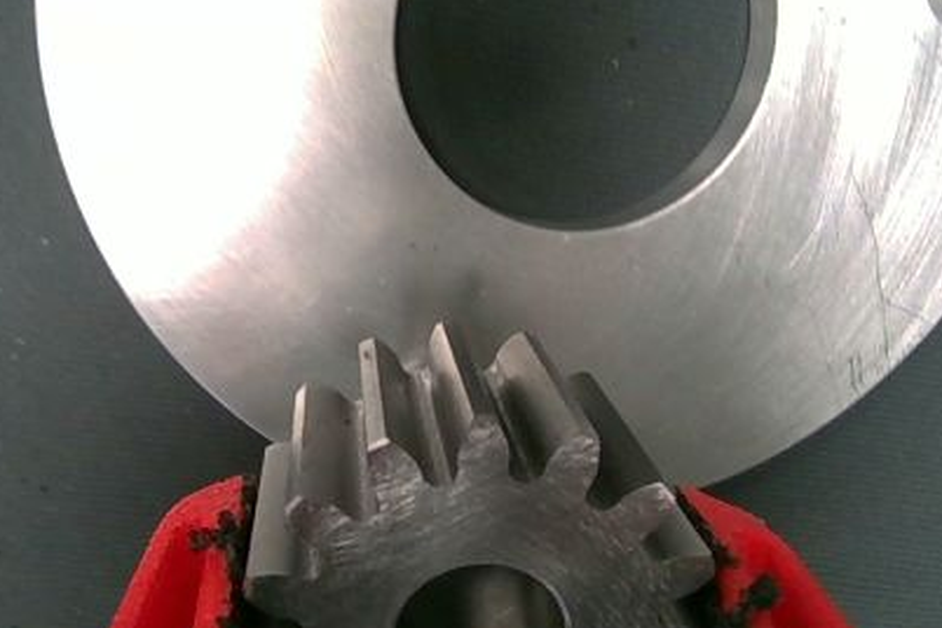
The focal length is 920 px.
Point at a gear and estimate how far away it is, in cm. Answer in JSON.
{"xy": [476, 547], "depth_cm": 7.7}
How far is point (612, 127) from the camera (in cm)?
12.5
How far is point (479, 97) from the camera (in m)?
0.122
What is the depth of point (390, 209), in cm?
11.9
